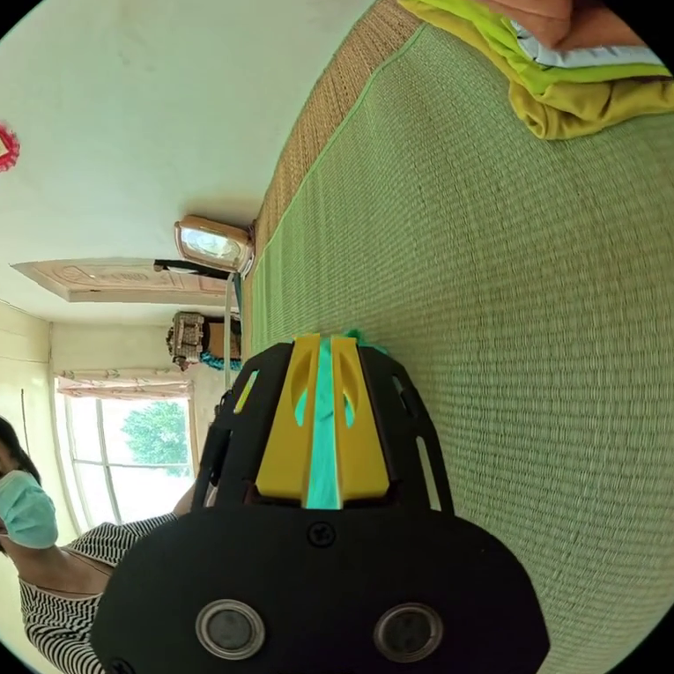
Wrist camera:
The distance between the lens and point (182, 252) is 1097 mm.
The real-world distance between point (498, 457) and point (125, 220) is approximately 1416 mm.
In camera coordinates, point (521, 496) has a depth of 114 mm.
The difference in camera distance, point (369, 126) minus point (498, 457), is 122 mm.
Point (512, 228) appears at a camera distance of 130 mm.
